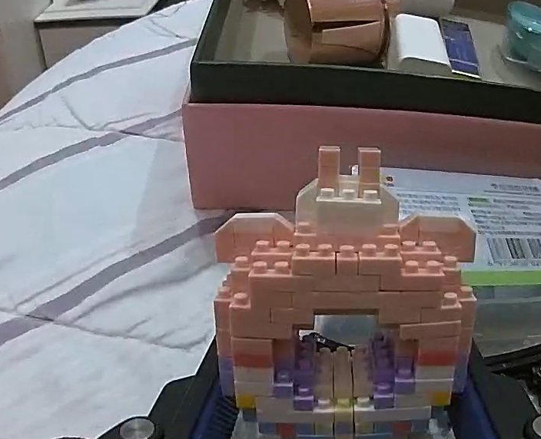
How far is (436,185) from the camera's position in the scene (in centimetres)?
14.4

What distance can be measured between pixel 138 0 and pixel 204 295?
105.4 cm

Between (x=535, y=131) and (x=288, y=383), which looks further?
(x=535, y=131)

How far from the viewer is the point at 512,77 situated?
256 mm

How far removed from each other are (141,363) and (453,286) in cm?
9.2

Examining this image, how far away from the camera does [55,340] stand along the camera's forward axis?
13.5cm

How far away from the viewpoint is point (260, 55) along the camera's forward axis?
0.252 m

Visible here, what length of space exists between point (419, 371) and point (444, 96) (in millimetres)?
94

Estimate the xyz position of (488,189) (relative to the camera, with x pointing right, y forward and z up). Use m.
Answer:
(0.071, 0.144, 0.010)

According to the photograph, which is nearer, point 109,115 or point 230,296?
point 230,296

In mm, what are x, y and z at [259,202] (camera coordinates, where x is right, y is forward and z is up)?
(-4, 175, 6)

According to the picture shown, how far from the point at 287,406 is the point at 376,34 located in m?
0.190

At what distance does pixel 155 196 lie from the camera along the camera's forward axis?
18.0cm

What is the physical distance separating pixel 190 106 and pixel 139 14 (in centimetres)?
95.2

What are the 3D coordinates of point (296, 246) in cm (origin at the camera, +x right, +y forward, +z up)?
(0.5, 8.7, -0.5)

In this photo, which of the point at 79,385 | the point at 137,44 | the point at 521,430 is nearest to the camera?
the point at 521,430

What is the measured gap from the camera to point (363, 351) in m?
0.100

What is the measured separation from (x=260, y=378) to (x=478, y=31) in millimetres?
311

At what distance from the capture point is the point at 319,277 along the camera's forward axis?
8.3cm

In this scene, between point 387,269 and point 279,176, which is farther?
point 279,176

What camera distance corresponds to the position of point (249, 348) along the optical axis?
3.40 inches

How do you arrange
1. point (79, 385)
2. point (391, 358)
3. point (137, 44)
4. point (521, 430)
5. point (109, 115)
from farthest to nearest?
point (137, 44) → point (109, 115) → point (79, 385) → point (391, 358) → point (521, 430)

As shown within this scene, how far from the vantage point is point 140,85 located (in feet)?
0.766
